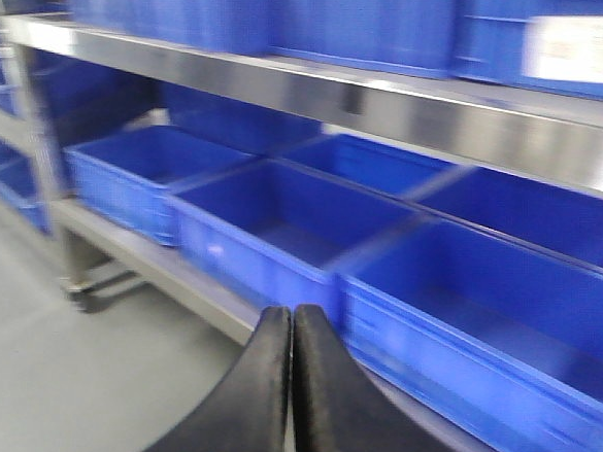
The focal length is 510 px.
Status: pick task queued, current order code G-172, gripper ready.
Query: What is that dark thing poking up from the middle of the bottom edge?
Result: It looks like the dark fingers of the gripper that the camera is mounted on.
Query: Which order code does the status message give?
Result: G-172
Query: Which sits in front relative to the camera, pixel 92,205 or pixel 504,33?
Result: pixel 504,33
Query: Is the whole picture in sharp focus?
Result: No, parts of it are blurry.
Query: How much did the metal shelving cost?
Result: I can't tell the shelving's price from a photo.
